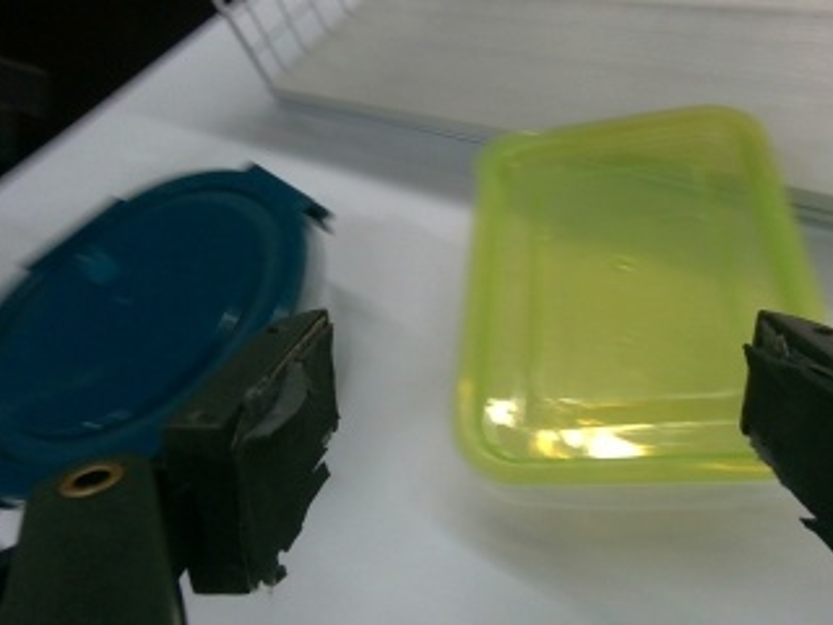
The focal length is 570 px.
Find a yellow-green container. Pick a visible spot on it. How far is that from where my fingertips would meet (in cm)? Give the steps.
Where the fingertips would meet: pixel (535, 345), depth ≈ 11.2 cm
Yellow-green container: pixel (618, 300), depth ≈ 20.4 cm
Ahead = object depth - fingertip depth = 20.4 - 11.2 = 9.2 cm
Right of the fingertips ≈ 3.7 cm
Down from the fingertips ≈ -1.1 cm
Total distance = sqrt(ahead^2 + right^2 + down^2) = sqrt(9.2^2 + 3.7^2 + (-1.1)^2) = 10.0 cm
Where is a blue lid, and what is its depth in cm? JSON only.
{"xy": [123, 324], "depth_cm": 21.2}
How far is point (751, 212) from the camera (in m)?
0.20
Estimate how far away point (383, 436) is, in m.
0.24
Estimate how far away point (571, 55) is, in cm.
32.8
